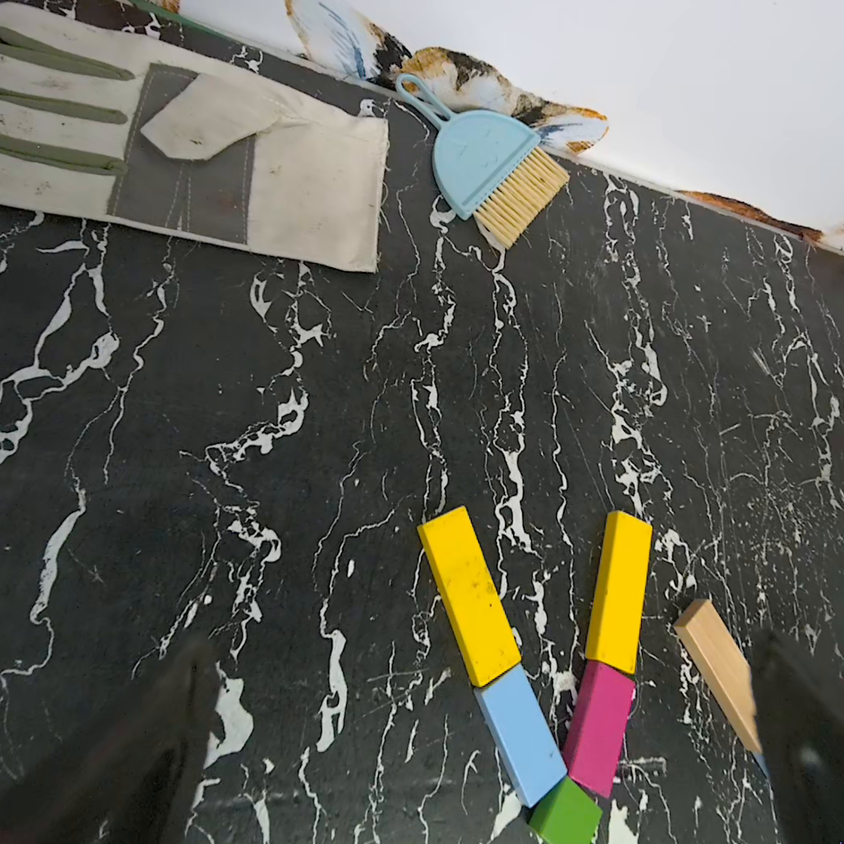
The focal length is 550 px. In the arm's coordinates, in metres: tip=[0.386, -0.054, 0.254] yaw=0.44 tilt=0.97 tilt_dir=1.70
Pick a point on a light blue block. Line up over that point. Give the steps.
Light blue block: pixel (525, 743)
Spot straight below the gripper: (310, 639)
Gap right in the image: about 0.117 m
Gap up in the image: about -0.050 m
Image right, in the arm's axes = (cos(yaw), sin(yaw)) = (cos(0.44), sin(0.44)) = (0.905, 0.426)
Image up, in the arm's axes = (-sin(yaw), cos(yaw)) = (-0.426, 0.905)
Move = gap right * image right + gap up * image up = 0.117 * (0.905, 0.426) + (-0.050) * (-0.426, 0.905) = (0.127, 0.005) m
Target = tip + move = (0.386, -0.054) + (0.127, 0.005) = (0.513, -0.049) m
Distance to move = sqrt(0.127^2 + 0.005^2) = 0.127 m
Lined up already (within 0.02 m)? 0.127 >= 0.02, so no
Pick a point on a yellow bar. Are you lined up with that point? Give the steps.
Yellow bar: pixel (470, 597)
Spot straight below the gripper: (310, 639)
Gap right in the image: about 0.085 m
Gap up in the image: about 0.020 m
Image right, in the arm's axes = (cos(yaw), sin(yaw)) = (cos(0.44), sin(0.44)) = (0.905, 0.426)
Image up, in the arm's axes = (-sin(yaw), cos(yaw)) = (-0.426, 0.905)
Move = gap right * image right + gap up * image up = 0.085 * (0.905, 0.426) + 0.020 * (-0.426, 0.905) = (0.068, 0.054) m
Target = tip + move = (0.386, -0.054) + (0.068, 0.054) = (0.454, 0.000) m
Distance to move = sqrt(0.068^2 + 0.054^2) = 0.087 m
Lined up (within 0.02 m)? 0.087 >= 0.02, so no
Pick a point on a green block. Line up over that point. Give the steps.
Green block: pixel (568, 815)
Spot straight below the gripper: (310, 639)
Gap right in the image: about 0.143 m
Gap up in the image: about -0.082 m
Image right, in the arm's axes = (cos(yaw), sin(yaw)) = (cos(0.44), sin(0.44)) = (0.905, 0.426)
Image up, in the arm's axes = (-sin(yaw), cos(yaw)) = (-0.426, 0.905)
Move = gap right * image right + gap up * image up = 0.143 * (0.905, 0.426) + (-0.082) * (-0.426, 0.905) = (0.164, -0.013) m
Target = tip + move = (0.386, -0.054) + (0.164, -0.013) = (0.550, -0.067) m
Distance to move = sqrt(0.164^2 + (-0.013)^2) = 0.165 m
Lined up already (within 0.02 m)? 0.165 >= 0.02, so no
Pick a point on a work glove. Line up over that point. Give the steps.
Work glove: pixel (117, 129)
Spot straight below the gripper: (310, 639)
Gap right in the image: about -0.153 m
Gap up in the image: about 0.270 m
Image right, in the arm's axes = (cos(yaw), sin(yaw)) = (cos(0.44), sin(0.44)) = (0.905, 0.426)
Image up, in the arm's axes = (-sin(yaw), cos(yaw)) = (-0.426, 0.905)
Move = gap right * image right + gap up * image up = -0.153 * (0.905, 0.426) + 0.270 * (-0.426, 0.905) = (-0.253, 0.179) m
Target = tip + move = (0.386, -0.054) + (-0.253, 0.179) = (0.133, 0.125) m
Distance to move = sqrt((-0.253)^2 + 0.179^2) = 0.310 m
Lined up already (within 0.02 m)? 0.310 >= 0.02, so no
